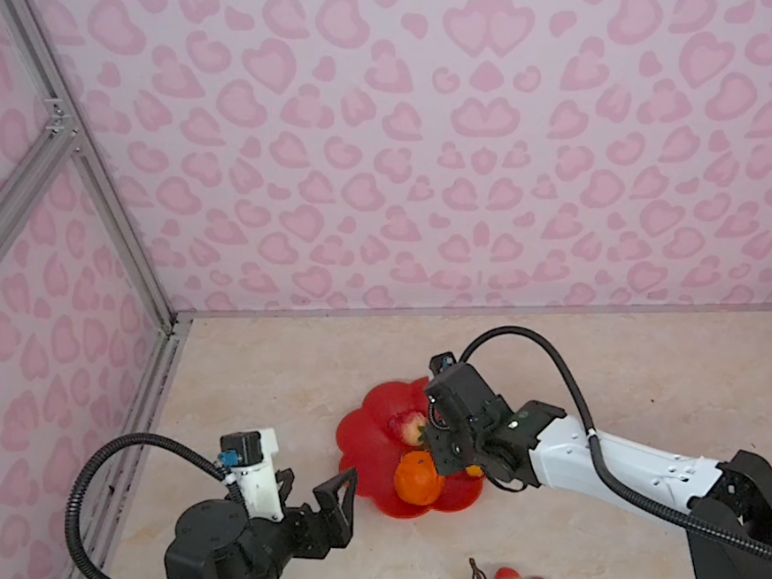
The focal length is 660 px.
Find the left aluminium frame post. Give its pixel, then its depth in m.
(62, 107), 0.922 m
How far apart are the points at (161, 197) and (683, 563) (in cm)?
98.1
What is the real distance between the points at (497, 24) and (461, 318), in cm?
50.5
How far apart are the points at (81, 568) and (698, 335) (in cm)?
103.3
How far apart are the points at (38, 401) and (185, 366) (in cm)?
28.5
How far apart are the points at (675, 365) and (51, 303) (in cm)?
99.2
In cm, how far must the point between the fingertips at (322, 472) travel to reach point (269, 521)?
11.2
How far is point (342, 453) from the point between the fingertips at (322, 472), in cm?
24.3
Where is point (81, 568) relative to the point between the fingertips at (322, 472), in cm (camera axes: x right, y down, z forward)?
-14.1, 3.7, -23.8
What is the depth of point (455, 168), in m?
1.044
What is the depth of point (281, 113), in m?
0.976
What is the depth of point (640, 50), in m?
0.916
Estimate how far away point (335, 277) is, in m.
1.209
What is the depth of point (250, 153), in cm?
102.4
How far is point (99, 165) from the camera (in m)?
1.008
